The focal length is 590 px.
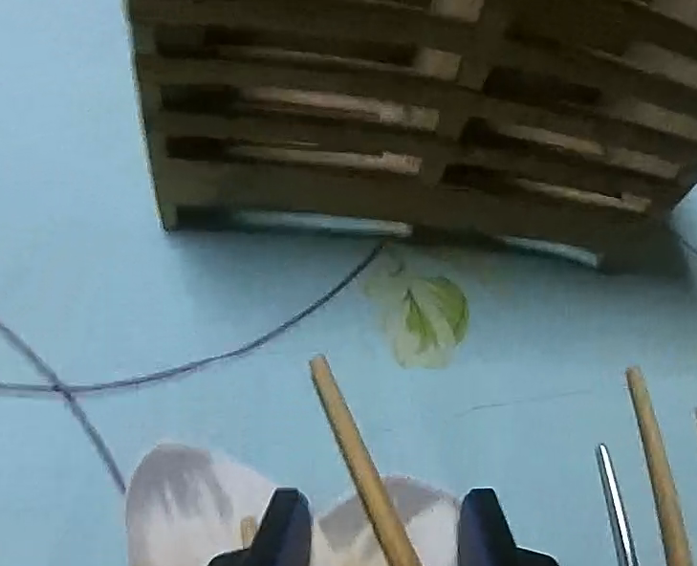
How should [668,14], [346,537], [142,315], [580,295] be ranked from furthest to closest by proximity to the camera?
[580,295] > [142,315] > [346,537] > [668,14]

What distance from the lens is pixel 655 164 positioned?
139 mm

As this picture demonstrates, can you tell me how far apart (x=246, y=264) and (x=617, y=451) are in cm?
11.1

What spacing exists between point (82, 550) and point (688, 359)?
0.178 meters

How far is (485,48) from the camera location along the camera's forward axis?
111 millimetres

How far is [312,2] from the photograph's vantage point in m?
0.102

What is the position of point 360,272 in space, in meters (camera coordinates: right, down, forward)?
(0.003, -0.003, 0.158)

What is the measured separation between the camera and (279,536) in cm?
10.0

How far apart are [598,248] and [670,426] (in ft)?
0.196

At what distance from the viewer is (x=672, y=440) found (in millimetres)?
147

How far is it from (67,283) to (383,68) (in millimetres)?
95

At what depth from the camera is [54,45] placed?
0.634 feet

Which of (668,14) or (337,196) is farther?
(337,196)

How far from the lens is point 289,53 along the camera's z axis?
0.112 metres

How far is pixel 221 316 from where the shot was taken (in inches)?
5.69

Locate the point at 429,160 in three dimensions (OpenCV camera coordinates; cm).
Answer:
(1.9, -3.0, 14.0)

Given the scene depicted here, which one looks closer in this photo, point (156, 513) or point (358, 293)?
point (156, 513)

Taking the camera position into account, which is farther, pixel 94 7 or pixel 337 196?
pixel 94 7

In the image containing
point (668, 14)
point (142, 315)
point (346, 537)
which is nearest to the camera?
point (668, 14)

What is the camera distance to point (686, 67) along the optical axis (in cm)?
11.0

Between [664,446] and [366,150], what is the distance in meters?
0.114

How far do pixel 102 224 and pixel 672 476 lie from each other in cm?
17.4

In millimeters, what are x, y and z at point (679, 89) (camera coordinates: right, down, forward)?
(75, -47, 116)
